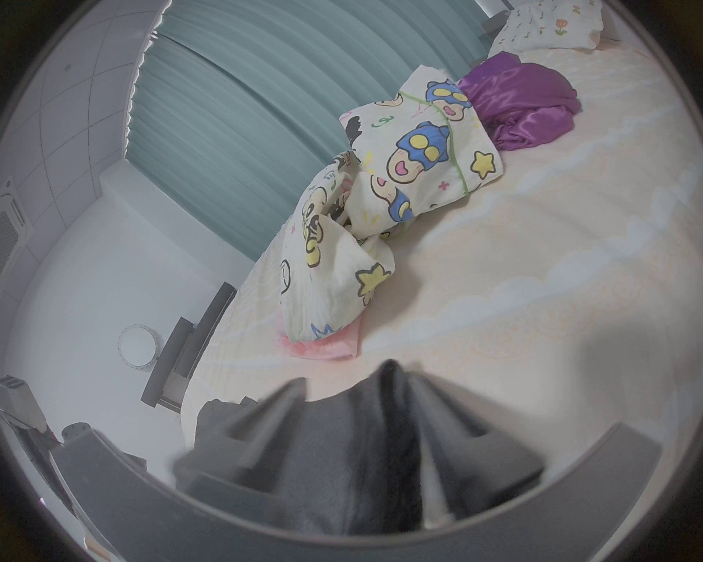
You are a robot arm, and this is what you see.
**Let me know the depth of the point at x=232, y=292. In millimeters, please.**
Roughly 2072 millimeters from the viewpoint.

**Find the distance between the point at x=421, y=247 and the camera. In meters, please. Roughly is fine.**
Its depth is about 0.14 meters.

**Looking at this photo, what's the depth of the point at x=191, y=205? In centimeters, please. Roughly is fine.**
Around 179 centimeters.

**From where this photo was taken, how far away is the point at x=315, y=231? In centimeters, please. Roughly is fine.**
That's 10 centimeters.

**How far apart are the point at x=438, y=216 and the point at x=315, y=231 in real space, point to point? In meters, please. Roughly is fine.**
It comes to 0.10 meters.

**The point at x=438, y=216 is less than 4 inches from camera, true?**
nope

